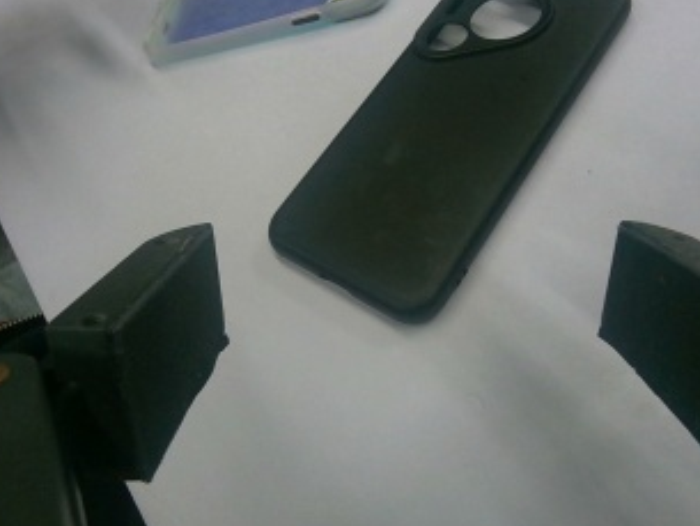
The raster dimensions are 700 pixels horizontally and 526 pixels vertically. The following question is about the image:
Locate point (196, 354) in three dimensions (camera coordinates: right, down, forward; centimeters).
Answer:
(-2.8, 1.7, 9.3)

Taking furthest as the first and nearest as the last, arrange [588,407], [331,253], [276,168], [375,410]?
1. [276,168]
2. [331,253]
3. [375,410]
4. [588,407]

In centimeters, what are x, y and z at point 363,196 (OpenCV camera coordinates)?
(0.5, -2.4, 18.3)

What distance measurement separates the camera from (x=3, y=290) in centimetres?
29.7

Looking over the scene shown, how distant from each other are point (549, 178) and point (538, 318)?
5.2 centimetres

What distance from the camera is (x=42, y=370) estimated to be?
0.072m

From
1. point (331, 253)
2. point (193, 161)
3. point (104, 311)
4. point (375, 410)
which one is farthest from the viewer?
point (193, 161)

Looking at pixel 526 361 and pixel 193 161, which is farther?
pixel 193 161

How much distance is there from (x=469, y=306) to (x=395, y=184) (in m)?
0.053

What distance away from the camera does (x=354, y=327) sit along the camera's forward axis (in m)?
0.168

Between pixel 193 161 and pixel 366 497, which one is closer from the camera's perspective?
pixel 366 497

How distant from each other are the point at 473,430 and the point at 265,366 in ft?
0.243

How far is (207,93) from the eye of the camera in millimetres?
265

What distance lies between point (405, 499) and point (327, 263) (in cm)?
8.0

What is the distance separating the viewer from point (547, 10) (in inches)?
7.68

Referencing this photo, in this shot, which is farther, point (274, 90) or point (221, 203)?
point (274, 90)

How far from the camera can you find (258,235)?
0.204 meters

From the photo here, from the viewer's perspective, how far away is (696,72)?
0.547 feet

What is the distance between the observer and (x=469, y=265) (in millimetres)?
163

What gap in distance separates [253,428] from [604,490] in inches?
4.12

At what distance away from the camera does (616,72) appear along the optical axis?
179mm

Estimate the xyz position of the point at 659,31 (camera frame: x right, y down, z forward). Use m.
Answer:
(0.117, -0.088, 0.181)

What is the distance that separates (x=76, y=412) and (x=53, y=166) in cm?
25.8
